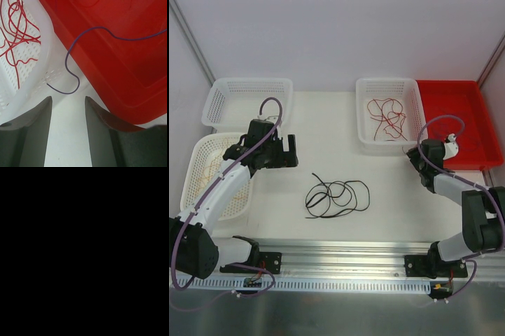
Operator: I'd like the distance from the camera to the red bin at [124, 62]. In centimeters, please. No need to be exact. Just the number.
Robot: 17
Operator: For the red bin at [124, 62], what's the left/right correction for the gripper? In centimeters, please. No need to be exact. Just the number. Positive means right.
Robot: +7
